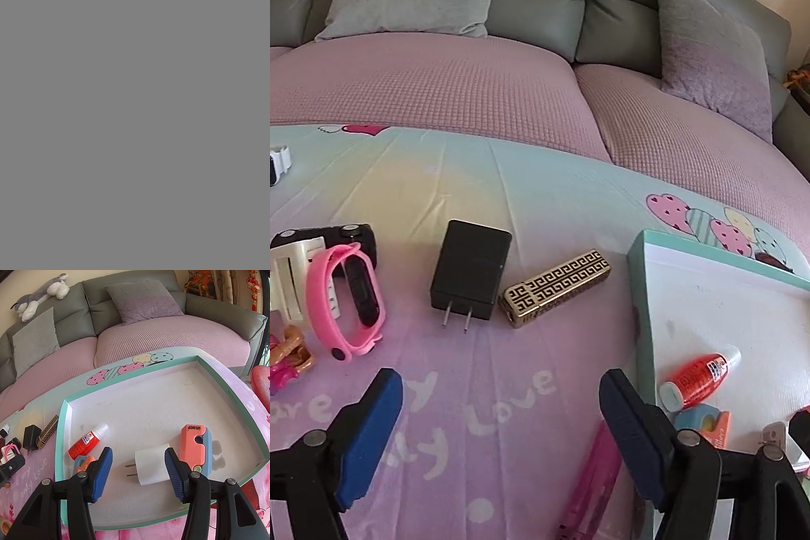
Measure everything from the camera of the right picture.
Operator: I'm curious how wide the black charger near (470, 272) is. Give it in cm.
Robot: 3.9 centimetres
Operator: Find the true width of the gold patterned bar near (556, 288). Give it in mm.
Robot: 21 millimetres
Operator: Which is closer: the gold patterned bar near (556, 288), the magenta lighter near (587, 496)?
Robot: The magenta lighter
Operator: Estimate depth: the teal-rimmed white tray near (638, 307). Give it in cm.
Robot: 20.3 centimetres
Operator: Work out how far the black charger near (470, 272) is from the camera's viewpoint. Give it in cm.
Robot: 18.6 centimetres
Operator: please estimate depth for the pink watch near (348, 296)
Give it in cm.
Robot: 19.0 centimetres
